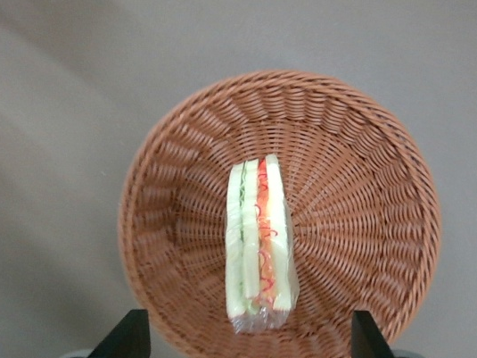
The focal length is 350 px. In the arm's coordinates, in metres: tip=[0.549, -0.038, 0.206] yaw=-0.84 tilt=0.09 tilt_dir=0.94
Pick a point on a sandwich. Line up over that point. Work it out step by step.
Sandwich: pixel (256, 245)
Going straight down, the gripper lands at: (264, 264)
Error right in the image ~ -0.007 m
Error up in the image ~ 0.012 m
Image right, in the arm's axes = (cos(yaw), sin(yaw)) = (cos(-0.84), sin(-0.84)) = (0.667, -0.745)
Image up, in the arm's axes = (-sin(yaw), cos(yaw)) = (0.745, 0.667)
Move = error right * image right + error up * image up = -0.007 * (0.667, -0.745) + 0.012 * (0.745, 0.667) = (0.004, 0.013) m
Target = tip + move = (0.549, -0.038) + (0.004, 0.013) = (0.553, -0.025) m
Distance to move = sqrt(0.004**2 + 0.013**2) = 0.014 m
Lined up to begin with (within 0.02 m)? 0.014 < 0.02, so yes
